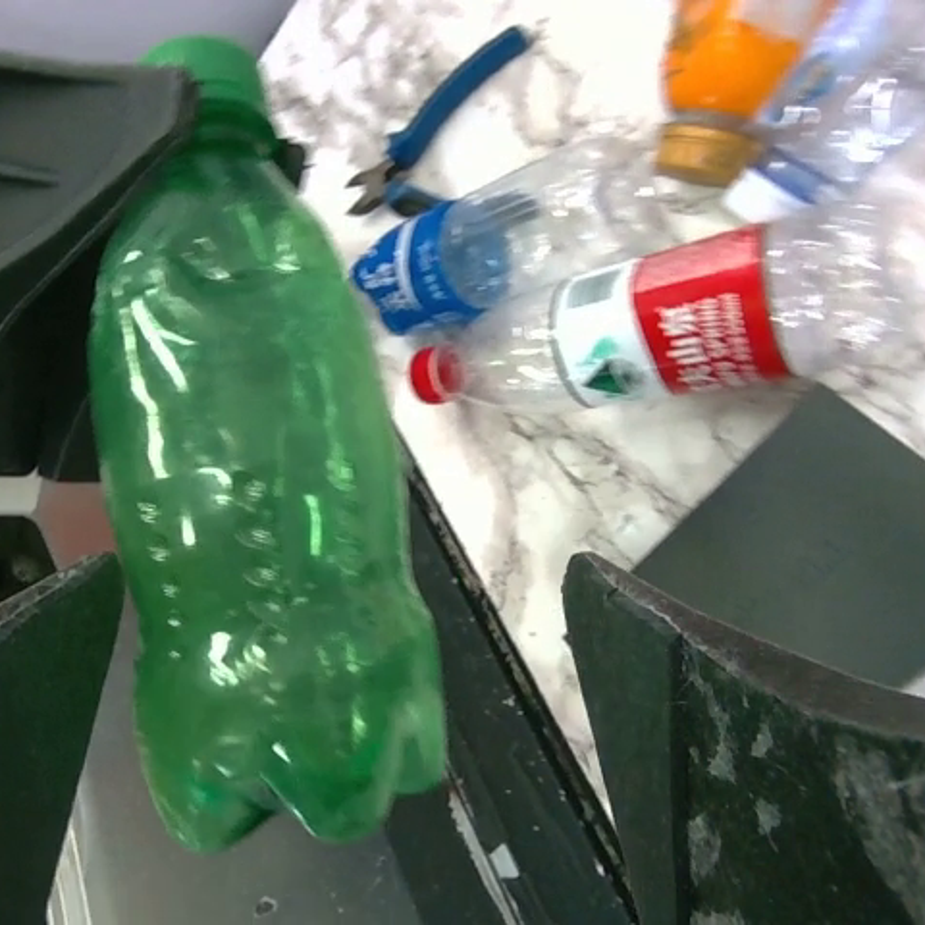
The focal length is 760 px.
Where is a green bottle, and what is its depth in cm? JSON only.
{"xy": [290, 688], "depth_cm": 12.1}
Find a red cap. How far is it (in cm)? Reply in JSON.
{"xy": [434, 370], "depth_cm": 41.4}
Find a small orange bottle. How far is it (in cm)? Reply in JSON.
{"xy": [731, 52], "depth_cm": 30.8}
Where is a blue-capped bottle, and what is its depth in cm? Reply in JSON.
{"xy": [924, 68], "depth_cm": 28.8}
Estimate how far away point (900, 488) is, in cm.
27.3
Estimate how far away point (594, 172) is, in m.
0.346
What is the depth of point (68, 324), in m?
0.215
